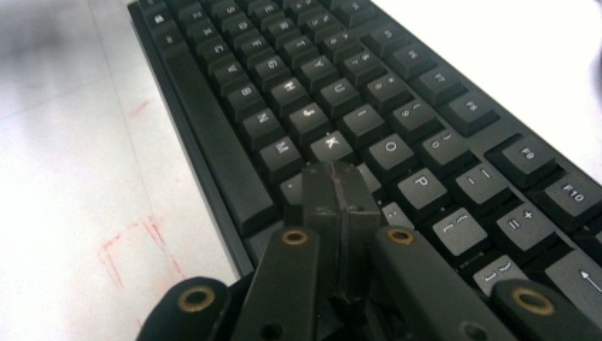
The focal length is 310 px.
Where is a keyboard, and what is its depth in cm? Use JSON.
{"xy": [301, 81], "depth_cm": 15.3}
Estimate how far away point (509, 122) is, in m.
0.125
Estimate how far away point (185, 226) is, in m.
0.137
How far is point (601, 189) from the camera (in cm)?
10.7
